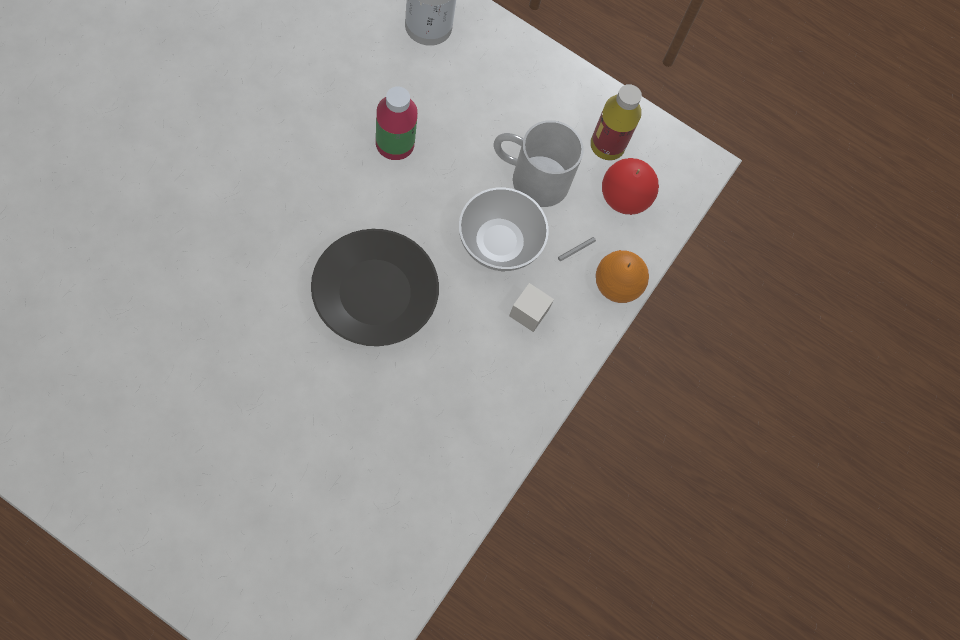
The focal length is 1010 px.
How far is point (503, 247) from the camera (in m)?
1.325
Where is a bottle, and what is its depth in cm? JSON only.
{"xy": [396, 124], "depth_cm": 128.1}
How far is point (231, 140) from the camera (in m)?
1.341
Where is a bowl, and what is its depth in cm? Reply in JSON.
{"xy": [503, 229], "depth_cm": 133.4}
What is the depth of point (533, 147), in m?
1.352
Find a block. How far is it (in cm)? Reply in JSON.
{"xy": [531, 307], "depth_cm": 126.2}
